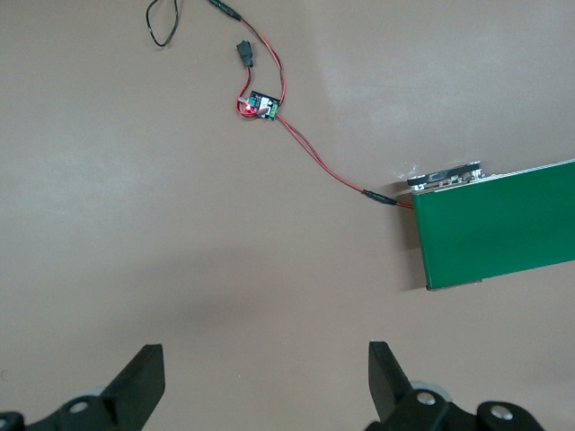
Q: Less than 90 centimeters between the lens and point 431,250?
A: yes
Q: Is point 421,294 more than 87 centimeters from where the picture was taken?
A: no
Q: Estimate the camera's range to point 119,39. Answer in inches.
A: 22
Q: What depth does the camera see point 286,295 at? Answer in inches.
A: 24
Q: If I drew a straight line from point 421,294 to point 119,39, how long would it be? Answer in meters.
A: 0.66
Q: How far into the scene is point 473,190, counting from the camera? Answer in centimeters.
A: 51
